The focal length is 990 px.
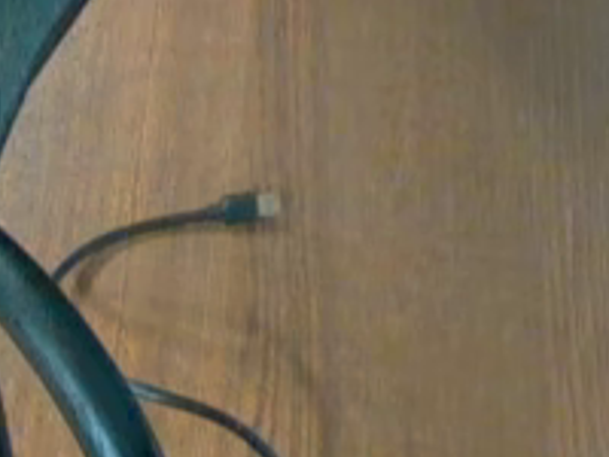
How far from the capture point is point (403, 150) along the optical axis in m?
0.582

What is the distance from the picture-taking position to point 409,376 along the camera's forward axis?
0.533 m

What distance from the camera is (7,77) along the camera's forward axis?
0.101 m

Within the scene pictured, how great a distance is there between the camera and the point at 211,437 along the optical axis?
48.7 centimetres

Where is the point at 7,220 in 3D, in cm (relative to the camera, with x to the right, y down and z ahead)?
(-15.2, -0.4, 49.1)

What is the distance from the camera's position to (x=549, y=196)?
1.976ft

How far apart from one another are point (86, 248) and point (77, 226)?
13 mm

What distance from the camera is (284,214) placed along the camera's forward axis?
0.543 meters

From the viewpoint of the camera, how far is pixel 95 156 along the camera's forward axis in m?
0.519

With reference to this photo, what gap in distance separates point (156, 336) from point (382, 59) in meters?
0.223

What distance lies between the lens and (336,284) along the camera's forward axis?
538 mm

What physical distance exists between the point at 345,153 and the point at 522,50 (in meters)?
0.148

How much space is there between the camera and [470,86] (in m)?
0.613

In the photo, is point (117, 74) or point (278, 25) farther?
point (278, 25)

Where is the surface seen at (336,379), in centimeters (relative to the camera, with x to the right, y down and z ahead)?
(1.4, 7.7, 51.9)

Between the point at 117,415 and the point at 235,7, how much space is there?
0.524 meters

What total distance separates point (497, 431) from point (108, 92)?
10.79 inches

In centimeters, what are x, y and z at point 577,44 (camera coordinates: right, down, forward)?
(17.0, -11.8, 65.1)

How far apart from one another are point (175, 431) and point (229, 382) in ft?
0.123
